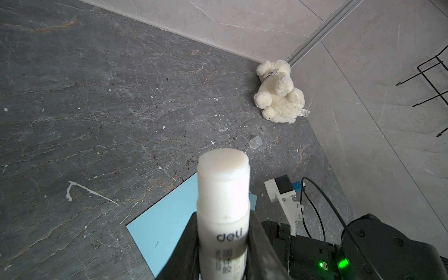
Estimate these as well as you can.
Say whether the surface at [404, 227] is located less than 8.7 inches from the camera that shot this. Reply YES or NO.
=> NO
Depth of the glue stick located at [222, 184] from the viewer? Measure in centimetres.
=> Around 6.0 centimetres.
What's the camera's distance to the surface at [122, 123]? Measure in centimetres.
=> 27.9 centimetres or so.
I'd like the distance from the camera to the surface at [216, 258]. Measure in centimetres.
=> 6.7 centimetres from the camera.
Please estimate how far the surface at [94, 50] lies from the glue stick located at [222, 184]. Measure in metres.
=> roughly 0.397 metres
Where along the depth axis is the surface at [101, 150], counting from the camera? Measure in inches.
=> 9.7 inches or so.
